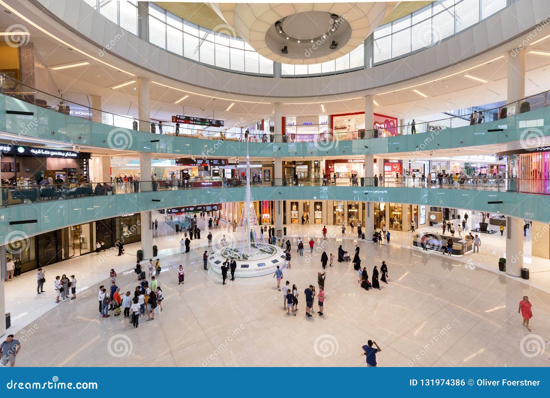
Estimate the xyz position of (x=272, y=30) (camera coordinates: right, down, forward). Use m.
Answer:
(-0.13, -9.47, 15.25)

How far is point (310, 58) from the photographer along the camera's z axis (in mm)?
17203

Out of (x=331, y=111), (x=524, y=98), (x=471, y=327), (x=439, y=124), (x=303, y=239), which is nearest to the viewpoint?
(x=471, y=327)

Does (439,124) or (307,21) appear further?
(439,124)

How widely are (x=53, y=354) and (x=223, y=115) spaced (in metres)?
29.5

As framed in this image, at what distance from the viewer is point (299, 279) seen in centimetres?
1597

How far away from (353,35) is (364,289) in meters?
13.7

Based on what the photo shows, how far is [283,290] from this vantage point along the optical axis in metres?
12.6

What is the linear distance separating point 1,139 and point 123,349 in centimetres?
1103

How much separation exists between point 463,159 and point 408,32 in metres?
23.1

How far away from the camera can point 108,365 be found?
8836 mm

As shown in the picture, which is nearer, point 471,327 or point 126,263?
point 471,327

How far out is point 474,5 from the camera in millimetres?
18078

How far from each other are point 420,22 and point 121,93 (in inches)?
1025

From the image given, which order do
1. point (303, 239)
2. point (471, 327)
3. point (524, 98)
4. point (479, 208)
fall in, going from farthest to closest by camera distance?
1. point (303, 239)
2. point (479, 208)
3. point (524, 98)
4. point (471, 327)

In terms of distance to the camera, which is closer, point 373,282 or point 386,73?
point 373,282

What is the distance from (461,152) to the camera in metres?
24.5

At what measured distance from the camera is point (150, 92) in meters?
23.6

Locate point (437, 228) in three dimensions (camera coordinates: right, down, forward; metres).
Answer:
(19.16, 3.45, 31.95)

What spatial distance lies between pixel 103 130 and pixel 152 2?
1071cm

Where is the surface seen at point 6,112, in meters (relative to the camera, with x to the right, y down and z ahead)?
(-9.79, -3.14, 9.86)

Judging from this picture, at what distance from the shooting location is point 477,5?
1786cm

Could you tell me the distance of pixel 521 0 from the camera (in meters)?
14.1
